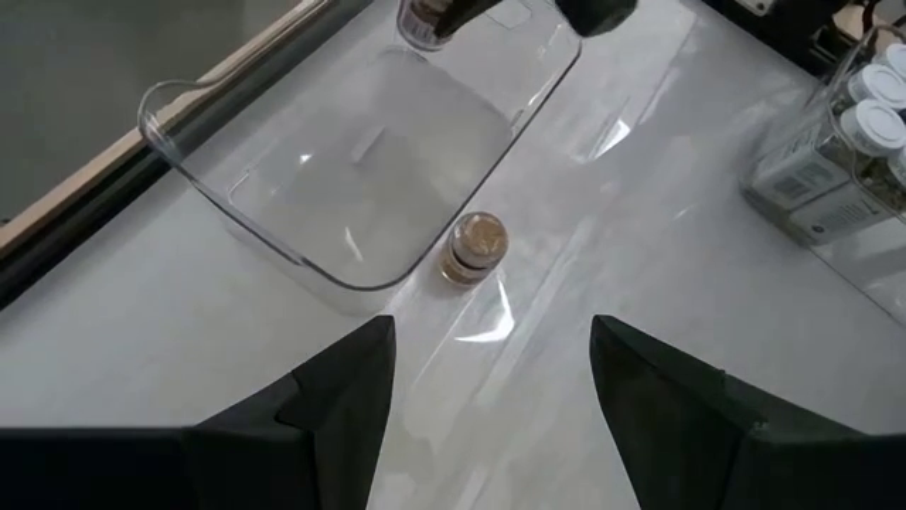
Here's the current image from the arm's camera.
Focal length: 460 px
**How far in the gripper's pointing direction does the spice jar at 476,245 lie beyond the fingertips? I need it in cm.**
19.2 cm

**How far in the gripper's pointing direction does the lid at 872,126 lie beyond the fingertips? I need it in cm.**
26.6 cm

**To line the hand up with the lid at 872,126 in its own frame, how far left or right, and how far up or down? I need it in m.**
Right: 0.309 m / up: 0.032 m

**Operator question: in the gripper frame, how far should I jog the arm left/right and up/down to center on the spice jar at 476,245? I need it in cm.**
Right: 0.2 cm / down: 4.0 cm

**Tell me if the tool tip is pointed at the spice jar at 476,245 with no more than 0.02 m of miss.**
Nope

